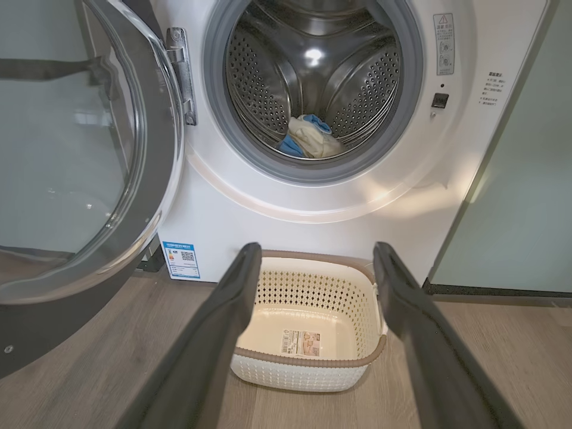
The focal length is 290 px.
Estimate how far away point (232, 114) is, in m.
0.470
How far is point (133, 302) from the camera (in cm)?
67.0
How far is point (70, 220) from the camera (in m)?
0.308
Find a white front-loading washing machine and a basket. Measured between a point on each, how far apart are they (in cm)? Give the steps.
White front-loading washing machine: pixel (413, 136), depth: about 48.1 cm
Basket: pixel (315, 317), depth: about 65.8 cm
Gap across the image: about 40.2 cm
Depth gap = 65.8 - 48.1 = 17.7 cm
Straight-line distance = sqrt(gap across the image^2 + depth gap^2) = sqrt(40.2^2 + 17.7^2) = 43.9 cm
